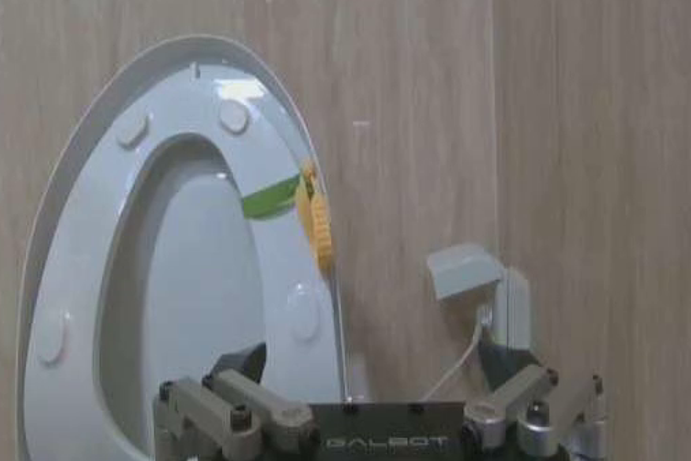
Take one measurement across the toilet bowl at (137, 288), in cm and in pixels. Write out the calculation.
Physical size ~ 37.9 cm
Opposite edges: (22, 284), (336, 297)
Size in pixels = sqrt((336 - 22)**2 + (297 - 284)**2) = 314 px
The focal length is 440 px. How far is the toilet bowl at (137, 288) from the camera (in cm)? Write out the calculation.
Depth = focal length * physical size / size in pixels = 440 * 37.9 / 314 = 53.1 cm
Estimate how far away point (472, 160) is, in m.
0.842
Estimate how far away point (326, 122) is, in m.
0.837
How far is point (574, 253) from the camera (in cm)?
55.3
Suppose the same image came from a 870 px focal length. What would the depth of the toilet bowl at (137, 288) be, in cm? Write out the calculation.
Depth = focal length * physical size / size in pixels = 870 * 37.9 / 314 = 105.0 cm
